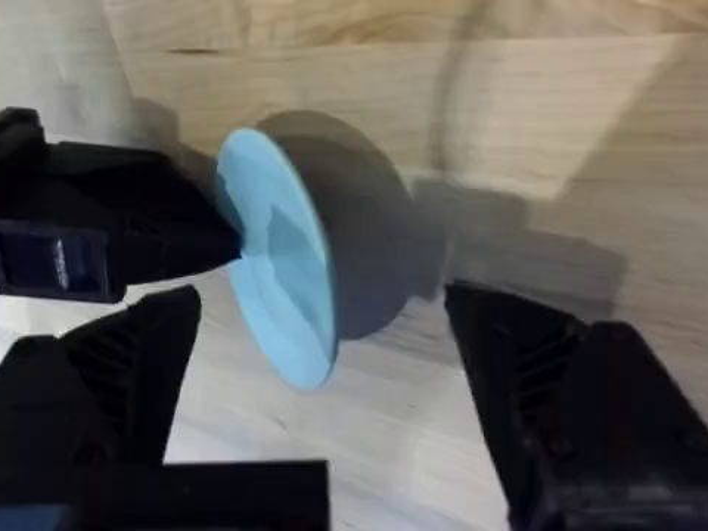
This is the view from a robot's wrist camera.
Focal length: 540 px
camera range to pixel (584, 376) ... 13 centimetres
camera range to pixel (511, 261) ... 21 centimetres
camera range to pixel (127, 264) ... 22 centimetres
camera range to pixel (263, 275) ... 25 centimetres
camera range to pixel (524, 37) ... 18 centimetres
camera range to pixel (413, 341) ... 25 centimetres
